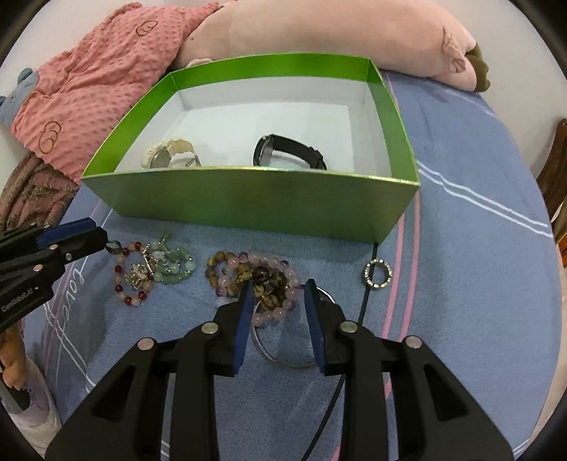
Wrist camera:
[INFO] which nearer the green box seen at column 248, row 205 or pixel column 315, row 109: green box seen at column 248, row 205
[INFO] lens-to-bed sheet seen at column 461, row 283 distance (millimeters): 131
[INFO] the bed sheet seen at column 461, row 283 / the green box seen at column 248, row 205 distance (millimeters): 182
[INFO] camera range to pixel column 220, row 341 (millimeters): 71
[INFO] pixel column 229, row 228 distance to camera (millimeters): 178
